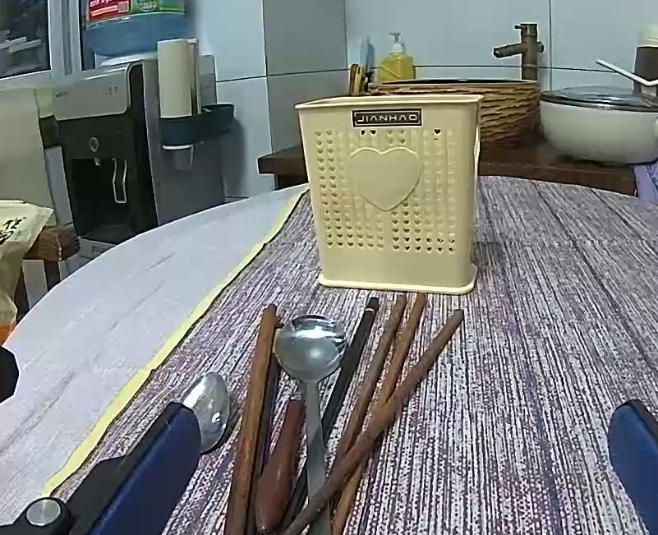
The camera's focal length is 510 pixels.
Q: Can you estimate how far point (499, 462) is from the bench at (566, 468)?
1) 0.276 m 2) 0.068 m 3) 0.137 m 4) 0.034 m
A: 4
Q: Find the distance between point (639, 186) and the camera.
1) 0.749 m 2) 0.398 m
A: 1
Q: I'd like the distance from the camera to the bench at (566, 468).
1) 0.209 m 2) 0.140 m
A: 1
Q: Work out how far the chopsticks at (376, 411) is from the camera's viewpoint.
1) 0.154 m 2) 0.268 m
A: 2
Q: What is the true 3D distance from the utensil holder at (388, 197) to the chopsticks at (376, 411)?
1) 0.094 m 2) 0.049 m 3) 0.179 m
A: 3
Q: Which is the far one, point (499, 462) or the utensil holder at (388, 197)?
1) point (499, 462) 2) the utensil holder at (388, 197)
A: 2
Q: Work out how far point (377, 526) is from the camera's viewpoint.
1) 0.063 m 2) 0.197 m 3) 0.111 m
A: 2
